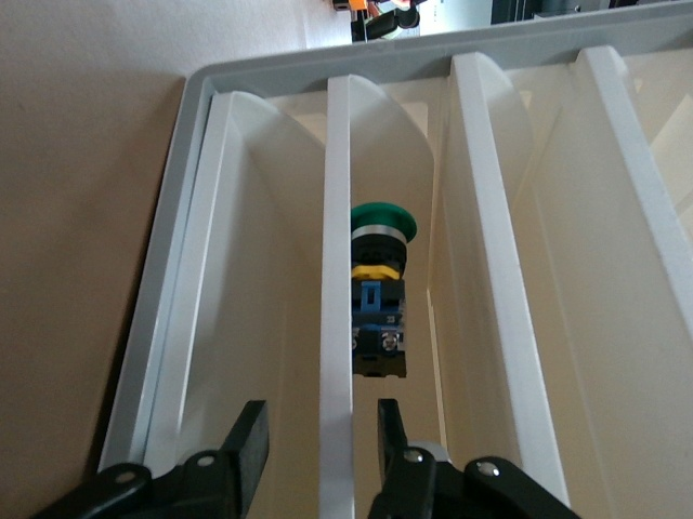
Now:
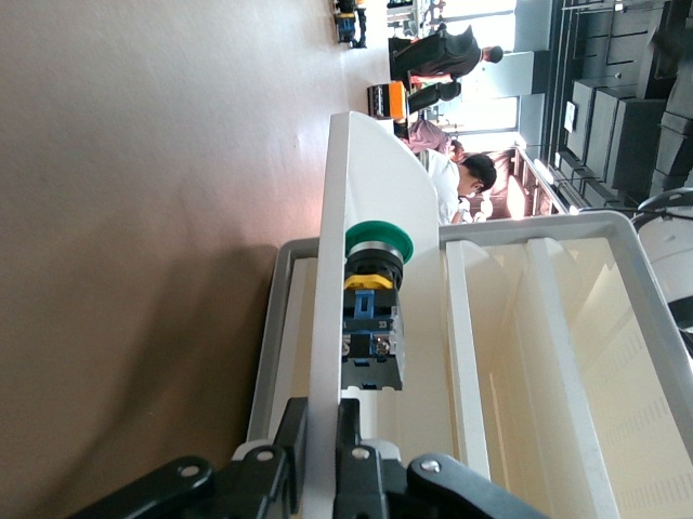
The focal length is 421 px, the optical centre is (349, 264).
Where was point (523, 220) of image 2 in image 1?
[570, 17]
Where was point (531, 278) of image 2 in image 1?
[579, 113]
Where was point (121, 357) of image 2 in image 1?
out of view
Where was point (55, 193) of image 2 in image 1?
out of view
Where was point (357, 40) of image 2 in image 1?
out of view
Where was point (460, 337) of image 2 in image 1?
[486, 189]
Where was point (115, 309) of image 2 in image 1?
out of view
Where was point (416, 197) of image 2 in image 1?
out of view
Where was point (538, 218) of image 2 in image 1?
[595, 18]
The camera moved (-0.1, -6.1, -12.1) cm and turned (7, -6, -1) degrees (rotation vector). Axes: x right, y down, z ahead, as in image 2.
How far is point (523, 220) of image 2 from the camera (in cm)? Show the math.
Same point in image 1: (570, 17)
Lens distortion: small
Without the rotation = (570, 17) rotated by (-7, 6, 1) degrees = (617, 73)
Shift in y = 73 - 220 = -147 px
Pixels from centre = 73 - 264 = -191 px
Depth = (focal length * move down - pixels from centre * move ahead) / shift = (421 * (-6.1) - (-191) * (-12.1)) / (-147) = (-2568.1 - 2311.1) / (-147) = -4879.2 / (-147) = 33.2 cm
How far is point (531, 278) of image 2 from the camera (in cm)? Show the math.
Same point in image 1: (579, 113)
Lens distortion: small
Without the rotation = (579, 113) rotated by (-7, 6, 1) degrees = (632, 166)
Shift in y = 166 - 278 = -112 px
Pixels from centre = 166 - 264 = -98 px
Depth = (focal length * move down - pixels from centre * move ahead) / shift = (421 * (-6.1) - (-98) * (-12.1)) / (-112) = (-2568.1 - 1185.8) / (-112) = -3753.9 / (-112) = 33.5 cm
